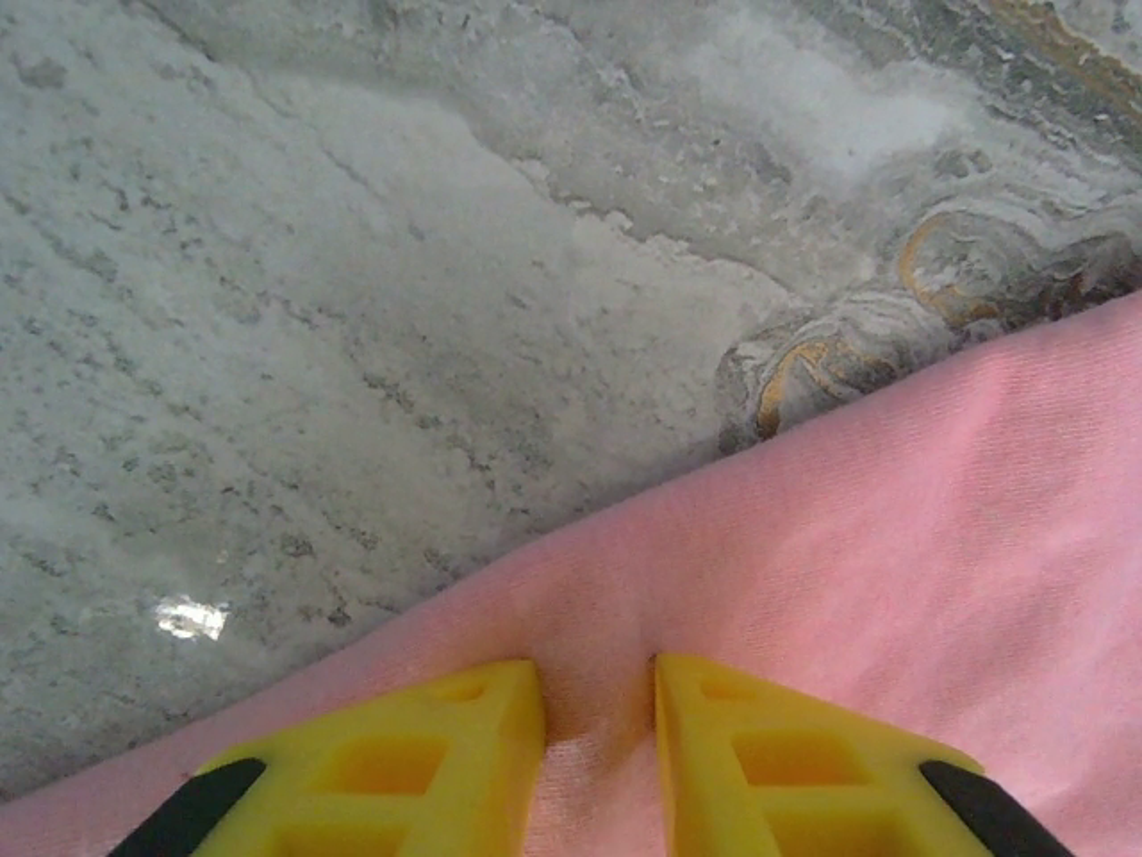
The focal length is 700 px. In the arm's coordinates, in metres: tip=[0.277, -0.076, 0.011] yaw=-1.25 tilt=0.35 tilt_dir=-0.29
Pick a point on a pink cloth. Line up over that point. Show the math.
Pink cloth: pixel (921, 561)
Spot straight below the gripper: (589, 693)
Gap right in the image ≈ 0.046 m
Gap up in the image ≈ 0.016 m
Image right, in the arm's axes = (cos(yaw), sin(yaw)) = (cos(-1.25), sin(-1.25)) = (0.315, -0.949)
Image up, in the arm's axes = (-sin(yaw), cos(yaw)) = (0.949, 0.315)
Move = gap right × image right + gap up × image up = 0.046 × (0.315, -0.949) + 0.016 × (0.949, 0.315) = (0.030, -0.039) m
New position = tip + move = (0.277, -0.076) + (0.030, -0.039) = (0.307, -0.115) m
Length of the move = √(0.030² + (-0.039)²) = 0.049 m
Lined up to begin with (within 0.02 m)? 0.049 ≥ 0.02, so no
